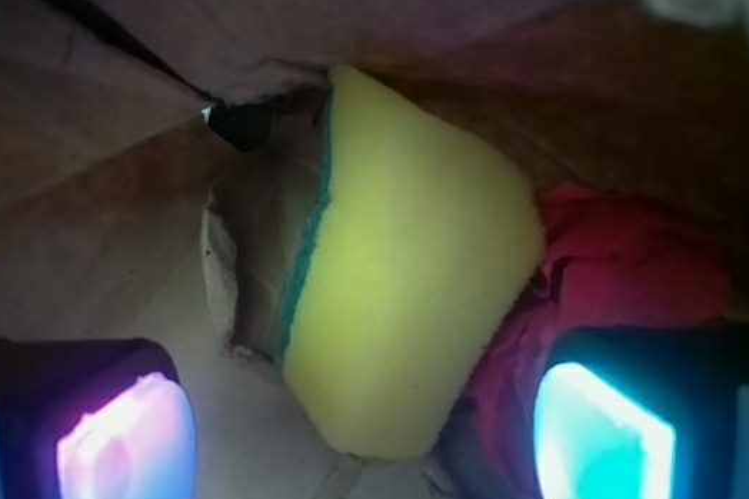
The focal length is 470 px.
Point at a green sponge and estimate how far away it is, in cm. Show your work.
Position in the image: (422, 246)
Opposite edges: (375, 456), (443, 122)
Apparent size = sqrt((443 - 375)^2 + (456 - 122)^2) = 341 px
Real size ≈ 5.6 cm
Distance = focal length * real size / apparent size = 470 * 5.6 / 341 = 7.7 cm
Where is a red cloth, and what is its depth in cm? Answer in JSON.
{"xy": [622, 263], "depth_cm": 7.1}
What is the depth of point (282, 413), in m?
0.11
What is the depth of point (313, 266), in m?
0.08
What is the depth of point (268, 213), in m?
0.12
